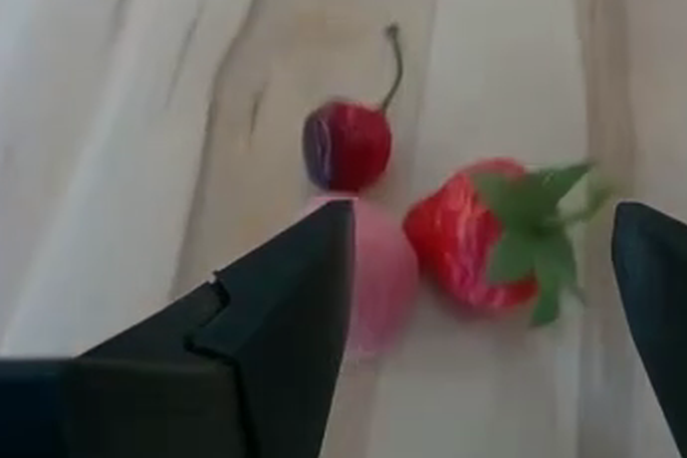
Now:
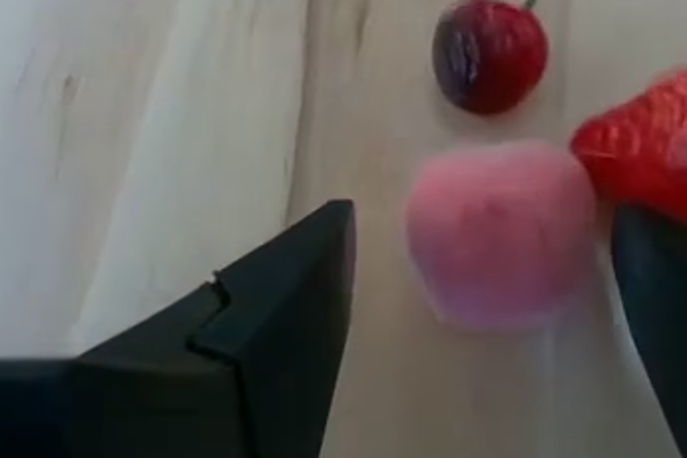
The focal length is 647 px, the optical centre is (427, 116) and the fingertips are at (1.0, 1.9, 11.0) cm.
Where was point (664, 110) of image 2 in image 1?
[454, 196]
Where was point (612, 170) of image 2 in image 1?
[425, 242]
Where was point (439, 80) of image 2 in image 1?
[306, 165]
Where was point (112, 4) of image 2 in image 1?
[52, 92]
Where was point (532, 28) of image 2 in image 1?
[381, 127]
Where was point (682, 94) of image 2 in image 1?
[466, 183]
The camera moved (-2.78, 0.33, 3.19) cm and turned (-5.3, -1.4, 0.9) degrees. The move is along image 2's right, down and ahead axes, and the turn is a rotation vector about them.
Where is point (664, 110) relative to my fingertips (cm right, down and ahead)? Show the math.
In image 1: (454, 196)
Lens distortion: small
Corrected for the turn = (454, 196) rotated by (5.3, 1.4, -0.9) degrees = (470, 135)
Parallax in x = 470 - 664 = -194 px
Pixels from centre = 470 - 427 = 43 px
Depth = (focal length · move right - pixels from centre · move ahead) / parallax = (647 · (-2.78) - 43 · 3.19) / (-194) = (-1798.66 - 137.17) / (-194) = -1935.83 / (-194) = 10.0 cm
Right of the camera = (x - centre x) · depth / focal length = (664 - 427) · 10.0 / 647 = 3.7 cm
Down from the camera = (y - centre y) · depth / focal length = (110 - 116) · 10.0 / 647 = -0.1 cm
Offset = (right, down, depth) - fingertips = (3.7, -0.1, 10.0) - (1.0, 1.9, 11.0) = (2.7, -2.0, -1.0) cm
Between the fingers? no
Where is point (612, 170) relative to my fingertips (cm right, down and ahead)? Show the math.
In image 1: (425, 242)
Lens distortion: small
Corrected for the turn = (425, 242) rotated by (5.3, 1.4, -0.9) degrees = (442, 181)
Parallax in x = 442 - 612 = -170 px
Pixels from centre = 442 - 427 = 15 px
Depth = (focal length · move right - pixels from centre · move ahead) / parallax = (647 · (-2.78) - 15 · 3.19) / (-170) = (-1798.66 - 47.85) / (-170) = -1846.51 / (-170) = 10.9 cm
Right of the camera = (x - centre x) · depth / focal length = (612 - 427) · 10.9 / 647 = 3.1 cm
Down from the camera = (y - centre y) · depth / focal length = (170 - 116) · 10.9 / 647 = 0.9 cm
Offset = (right, down, depth) - fingertips = (3.1, 0.9, 10.9) - (1.0, 1.9, 11.0) = (2.1, -1.0, -0.1) cm
Between the fingers? maybe
